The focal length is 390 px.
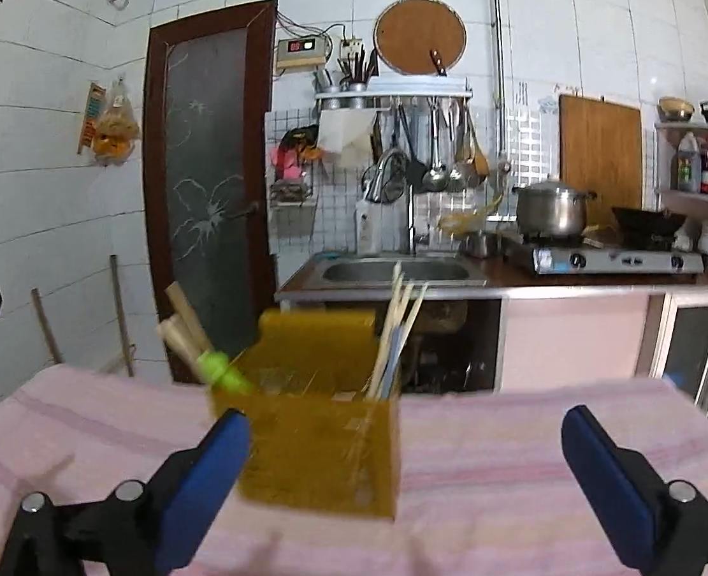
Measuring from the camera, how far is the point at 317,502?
31.0 cm

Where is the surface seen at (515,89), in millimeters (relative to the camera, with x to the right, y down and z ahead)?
(636, -823, 1365)

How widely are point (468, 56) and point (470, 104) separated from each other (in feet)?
0.72

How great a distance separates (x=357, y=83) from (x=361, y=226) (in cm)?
56.8

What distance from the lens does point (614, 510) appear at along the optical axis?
0.06m

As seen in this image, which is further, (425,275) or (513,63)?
(513,63)

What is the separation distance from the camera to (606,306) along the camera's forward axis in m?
1.04

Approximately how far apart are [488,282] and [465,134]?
2.202ft

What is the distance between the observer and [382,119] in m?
1.40

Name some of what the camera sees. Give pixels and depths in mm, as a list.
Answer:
- yellow utensil holder (320, 445): 291 mm
- dark wok (648, 222): 1076 mm
- gas stove (606, 260): 1021 mm
- dark-framed door (205, 184): 1603 mm
- steel pot (552, 209): 1099 mm
- steel sink (360, 272): 1258 mm

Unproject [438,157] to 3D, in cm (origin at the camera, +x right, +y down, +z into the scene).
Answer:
(30.8, -48.9, 139.1)

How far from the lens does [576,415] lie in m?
0.09

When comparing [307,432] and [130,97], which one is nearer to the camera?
[307,432]

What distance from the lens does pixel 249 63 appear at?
1434mm

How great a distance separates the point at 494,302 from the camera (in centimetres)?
104.7

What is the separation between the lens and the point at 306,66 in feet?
4.60

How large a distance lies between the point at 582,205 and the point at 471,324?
0.54 meters

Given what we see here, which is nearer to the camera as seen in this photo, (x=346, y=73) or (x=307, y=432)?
(x=307, y=432)
